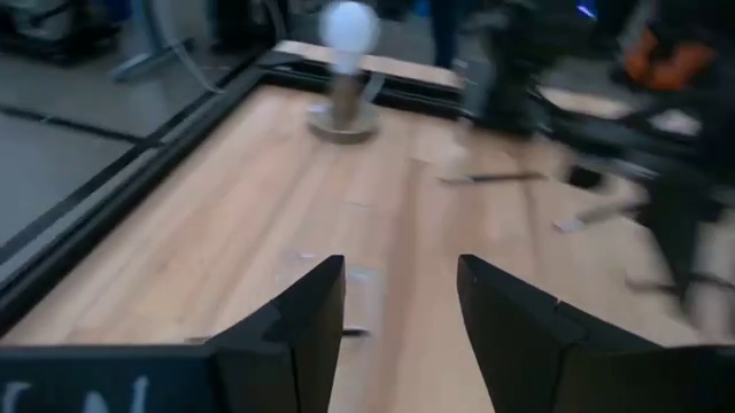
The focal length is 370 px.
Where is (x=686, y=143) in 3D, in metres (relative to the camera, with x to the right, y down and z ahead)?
(0.184, -0.038, 0.214)

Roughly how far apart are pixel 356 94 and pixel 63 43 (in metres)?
2.59

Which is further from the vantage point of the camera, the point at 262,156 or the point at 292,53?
the point at 292,53

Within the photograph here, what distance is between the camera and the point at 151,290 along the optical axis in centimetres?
29.1

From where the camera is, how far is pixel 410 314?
0.30 m

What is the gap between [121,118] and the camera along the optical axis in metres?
1.85

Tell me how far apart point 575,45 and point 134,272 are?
0.53 metres

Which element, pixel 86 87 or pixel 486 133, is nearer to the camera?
pixel 486 133

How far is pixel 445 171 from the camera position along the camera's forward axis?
445 millimetres

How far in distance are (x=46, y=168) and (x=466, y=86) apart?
70.32 inches

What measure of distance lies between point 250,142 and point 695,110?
410 mm

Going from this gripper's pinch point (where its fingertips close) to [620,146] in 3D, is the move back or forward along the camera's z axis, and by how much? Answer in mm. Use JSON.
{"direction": "forward", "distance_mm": 119}

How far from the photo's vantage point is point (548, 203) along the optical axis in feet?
1.38

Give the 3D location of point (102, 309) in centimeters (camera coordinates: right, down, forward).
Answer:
(-20.1, 7.4, 27.6)

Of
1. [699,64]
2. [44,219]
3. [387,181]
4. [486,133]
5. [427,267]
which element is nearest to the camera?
[699,64]

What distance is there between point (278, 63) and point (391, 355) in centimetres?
47.7

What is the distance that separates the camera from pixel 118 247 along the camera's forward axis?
318 mm

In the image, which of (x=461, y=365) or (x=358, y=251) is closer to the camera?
(x=461, y=365)

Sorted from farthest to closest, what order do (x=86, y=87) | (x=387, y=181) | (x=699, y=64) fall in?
(x=86, y=87) > (x=387, y=181) > (x=699, y=64)

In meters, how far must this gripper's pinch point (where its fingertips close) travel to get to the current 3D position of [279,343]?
0.06

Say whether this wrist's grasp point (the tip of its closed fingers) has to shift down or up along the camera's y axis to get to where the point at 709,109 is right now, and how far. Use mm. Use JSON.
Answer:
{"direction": "up", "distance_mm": 77}

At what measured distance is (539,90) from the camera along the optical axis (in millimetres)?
509

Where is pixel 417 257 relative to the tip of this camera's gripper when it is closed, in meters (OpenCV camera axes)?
(0.033, 0.025, 0.235)

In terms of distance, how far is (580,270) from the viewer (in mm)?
353

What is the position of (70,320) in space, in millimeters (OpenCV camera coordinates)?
(-218, 80, 267)

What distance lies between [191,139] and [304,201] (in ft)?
0.52

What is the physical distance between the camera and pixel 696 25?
0.26 metres
